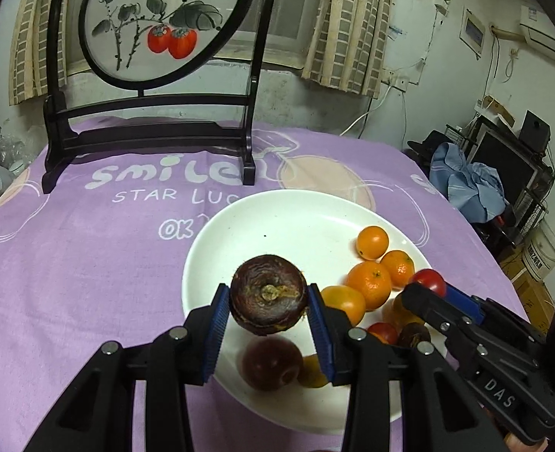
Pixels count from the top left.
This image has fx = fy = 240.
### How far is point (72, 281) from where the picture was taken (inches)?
That's 6.2 in.

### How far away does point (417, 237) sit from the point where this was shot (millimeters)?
305 mm, roughly.

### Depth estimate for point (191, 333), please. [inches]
The depth is 3.1 in.

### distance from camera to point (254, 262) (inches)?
Roughly 4.7 in.

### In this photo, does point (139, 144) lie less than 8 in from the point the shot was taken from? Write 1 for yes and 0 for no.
0

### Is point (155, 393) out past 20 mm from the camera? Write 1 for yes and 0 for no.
1

